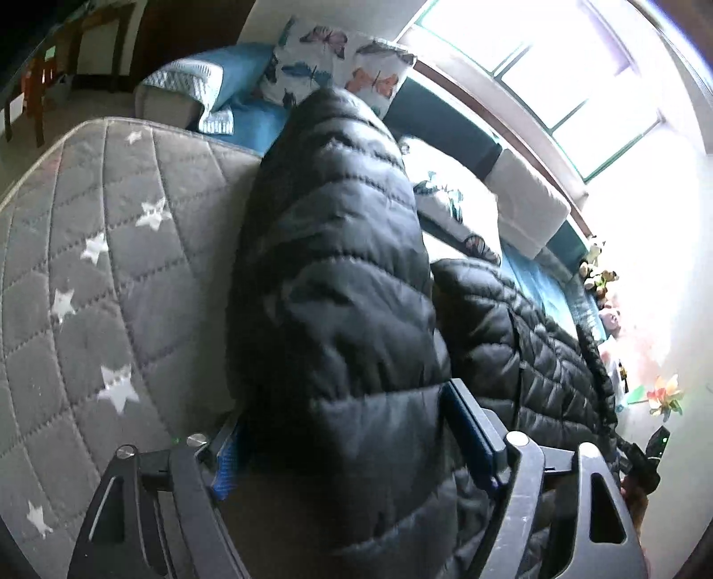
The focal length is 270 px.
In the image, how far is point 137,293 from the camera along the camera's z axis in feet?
0.371

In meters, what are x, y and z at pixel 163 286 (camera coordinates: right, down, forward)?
(-0.107, -0.011, 0.123)

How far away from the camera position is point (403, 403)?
0.293ft

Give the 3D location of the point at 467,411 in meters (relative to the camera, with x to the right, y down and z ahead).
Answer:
(0.039, 0.037, 0.086)

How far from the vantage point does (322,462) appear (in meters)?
0.074

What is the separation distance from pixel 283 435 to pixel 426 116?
1.508m

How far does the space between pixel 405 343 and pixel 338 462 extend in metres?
0.046

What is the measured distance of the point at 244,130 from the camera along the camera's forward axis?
73.4 cm

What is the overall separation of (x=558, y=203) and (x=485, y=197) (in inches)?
26.52

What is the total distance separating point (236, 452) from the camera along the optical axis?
0.249 feet

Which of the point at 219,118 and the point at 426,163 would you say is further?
the point at 426,163

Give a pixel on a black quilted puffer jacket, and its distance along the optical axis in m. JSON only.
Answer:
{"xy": [338, 276], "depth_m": 0.090}

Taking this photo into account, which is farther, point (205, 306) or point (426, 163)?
point (426, 163)

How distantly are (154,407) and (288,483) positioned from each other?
7.2 centimetres

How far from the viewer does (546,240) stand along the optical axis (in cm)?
143.6

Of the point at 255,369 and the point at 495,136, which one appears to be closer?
the point at 255,369

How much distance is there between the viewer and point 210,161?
0.177 metres

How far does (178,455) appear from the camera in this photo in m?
0.056

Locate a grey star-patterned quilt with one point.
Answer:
(103, 249)
